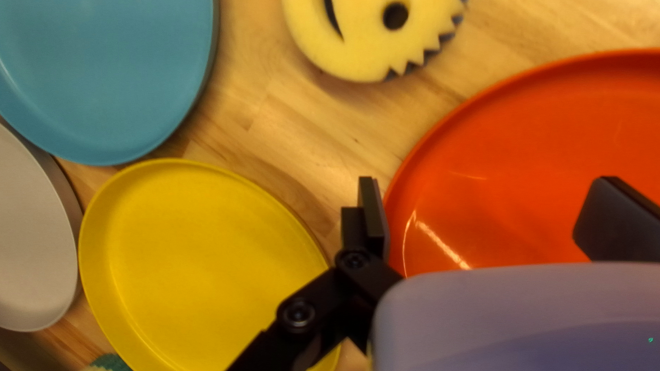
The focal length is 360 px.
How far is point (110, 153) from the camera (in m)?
0.300
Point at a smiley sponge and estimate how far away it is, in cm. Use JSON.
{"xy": [365, 39], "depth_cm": 21.7}
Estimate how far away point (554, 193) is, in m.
0.221
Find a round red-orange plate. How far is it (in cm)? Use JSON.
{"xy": [558, 129], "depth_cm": 21.1}
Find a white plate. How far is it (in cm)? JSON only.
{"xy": [40, 208], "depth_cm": 36.0}
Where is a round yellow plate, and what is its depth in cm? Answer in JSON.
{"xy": [198, 251], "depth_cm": 31.8}
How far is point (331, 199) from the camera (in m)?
0.270
